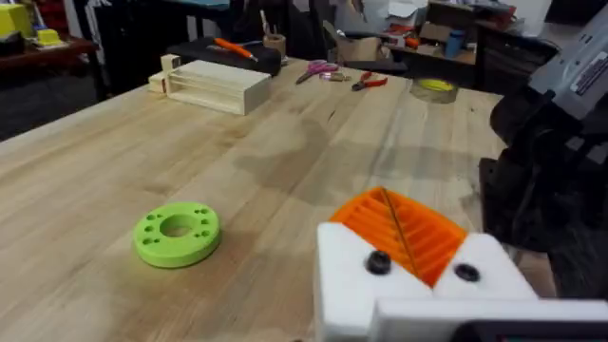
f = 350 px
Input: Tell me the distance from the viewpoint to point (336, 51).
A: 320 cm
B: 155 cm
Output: B
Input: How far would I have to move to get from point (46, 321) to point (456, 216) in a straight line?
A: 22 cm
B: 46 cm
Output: B
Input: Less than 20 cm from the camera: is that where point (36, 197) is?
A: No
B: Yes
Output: A
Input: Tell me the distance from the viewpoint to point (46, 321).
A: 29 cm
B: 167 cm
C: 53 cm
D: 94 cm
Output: A
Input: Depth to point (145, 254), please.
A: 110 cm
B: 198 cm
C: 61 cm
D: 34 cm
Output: D
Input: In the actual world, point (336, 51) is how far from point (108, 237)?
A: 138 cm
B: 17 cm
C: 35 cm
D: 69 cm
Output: A
